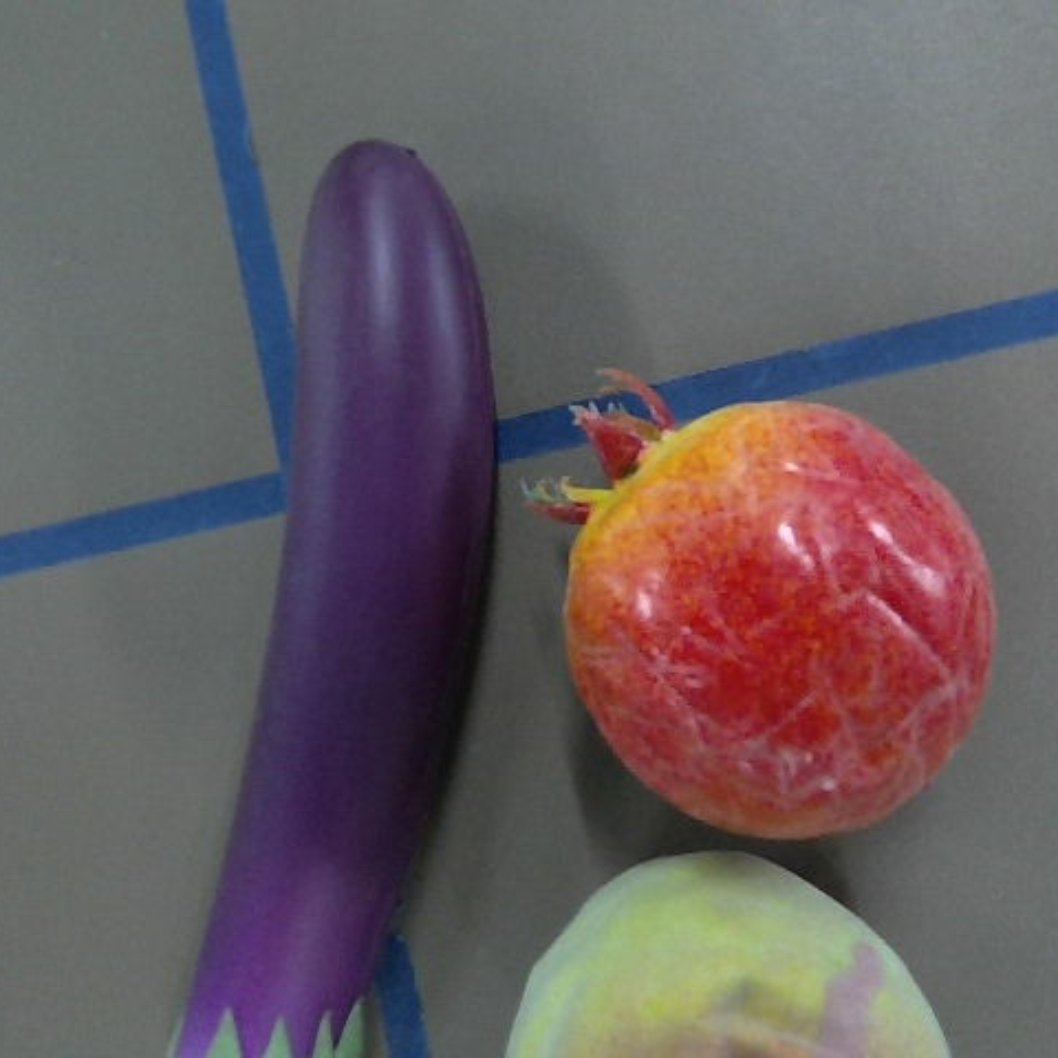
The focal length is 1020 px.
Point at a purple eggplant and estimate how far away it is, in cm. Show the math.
Location: (395, 402)
Endpoints: (277, 599), (473, 631)
Size in pixels = √((473 - 277)² + (631 - 599)²) = 199 px
Physical size ≈ 4.0 cm
Depth = focal length · physical size / size in pixels = 1020 · 4.0 / 199 = 20.5 cm
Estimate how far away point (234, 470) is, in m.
0.245
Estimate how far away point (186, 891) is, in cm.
24.2
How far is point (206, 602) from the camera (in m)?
0.244
